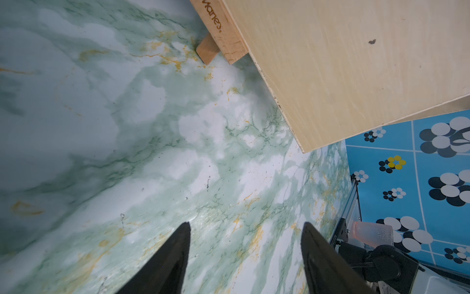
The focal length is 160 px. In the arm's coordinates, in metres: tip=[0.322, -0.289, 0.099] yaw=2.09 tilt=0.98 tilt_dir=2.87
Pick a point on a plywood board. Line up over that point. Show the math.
Plywood board: pixel (358, 63)
Spot straight below the gripper: (178, 207)
Error right in the picture: about 0.104 m
Error up in the picture: about 0.123 m
Picture right, in the arm's axes = (cos(yaw), sin(yaw)) = (cos(2.09), sin(2.09)) = (-0.496, 0.868)
Picture up, in the arm's axes = (-sin(yaw), cos(yaw)) = (-0.868, -0.496)
Move = error right * picture right + error up * picture up = 0.104 * (-0.496, 0.868) + 0.123 * (-0.868, -0.496) = (-0.158, 0.029) m
New position = tip + move = (0.322, -0.289) + (-0.158, 0.029) = (0.164, -0.260) m
Distance to move = sqrt((-0.158)^2 + 0.029^2) = 0.161 m
Already lined up (within 0.02 m)? 0.161 >= 0.02, so no
